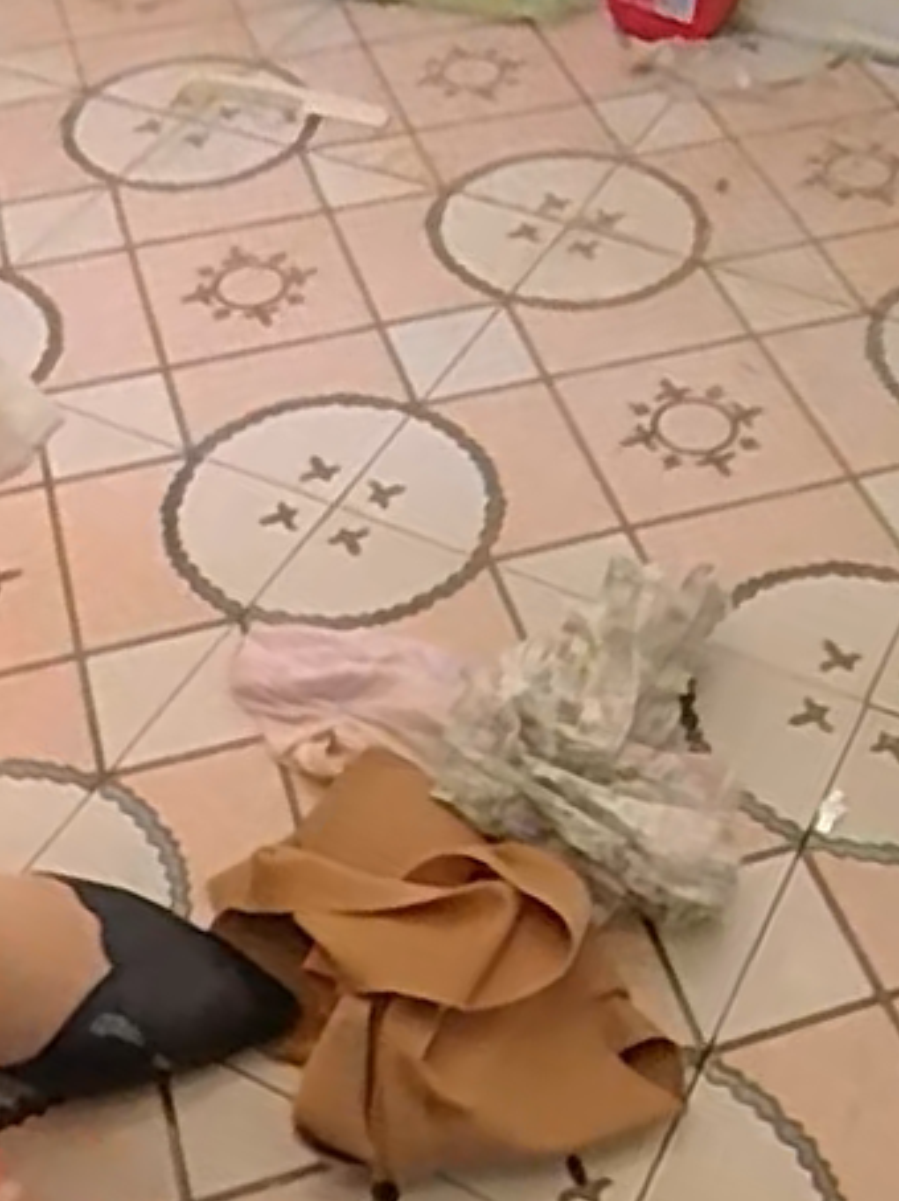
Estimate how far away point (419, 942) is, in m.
0.581
